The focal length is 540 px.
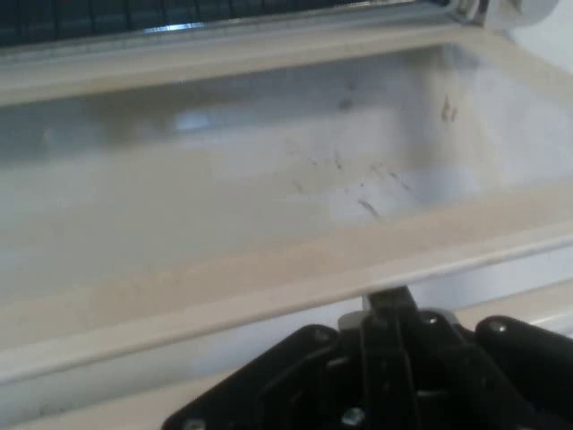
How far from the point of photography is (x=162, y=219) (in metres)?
0.338

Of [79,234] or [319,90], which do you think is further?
[319,90]

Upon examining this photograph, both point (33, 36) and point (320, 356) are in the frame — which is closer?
point (320, 356)

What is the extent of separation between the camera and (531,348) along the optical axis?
0.127m

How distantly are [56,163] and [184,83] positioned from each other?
10.3cm

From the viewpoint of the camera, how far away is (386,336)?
128 millimetres

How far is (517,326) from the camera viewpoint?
13.4 cm

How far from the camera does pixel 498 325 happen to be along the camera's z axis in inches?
5.31

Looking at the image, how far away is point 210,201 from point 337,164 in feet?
0.299

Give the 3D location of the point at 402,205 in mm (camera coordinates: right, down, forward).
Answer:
(77, -6, 362)

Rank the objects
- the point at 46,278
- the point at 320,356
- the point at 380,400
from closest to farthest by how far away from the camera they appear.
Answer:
the point at 380,400 → the point at 320,356 → the point at 46,278

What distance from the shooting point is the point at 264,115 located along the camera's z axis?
383mm

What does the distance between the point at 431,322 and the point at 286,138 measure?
0.836 ft

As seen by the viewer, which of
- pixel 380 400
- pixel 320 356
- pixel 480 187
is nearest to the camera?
pixel 380 400

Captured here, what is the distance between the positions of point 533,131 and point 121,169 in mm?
294

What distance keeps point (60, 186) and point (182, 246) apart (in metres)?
0.086

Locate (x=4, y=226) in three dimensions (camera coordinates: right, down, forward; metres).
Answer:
(-0.167, 0.007, 0.325)

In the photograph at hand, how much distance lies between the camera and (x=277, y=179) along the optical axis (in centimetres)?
36.1

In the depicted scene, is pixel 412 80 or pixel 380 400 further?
pixel 412 80

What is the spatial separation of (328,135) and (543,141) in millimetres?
159

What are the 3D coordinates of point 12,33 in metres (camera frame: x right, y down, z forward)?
(-0.194, -0.128, 0.385)

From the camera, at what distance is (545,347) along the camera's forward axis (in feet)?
0.414

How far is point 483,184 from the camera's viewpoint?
378 millimetres
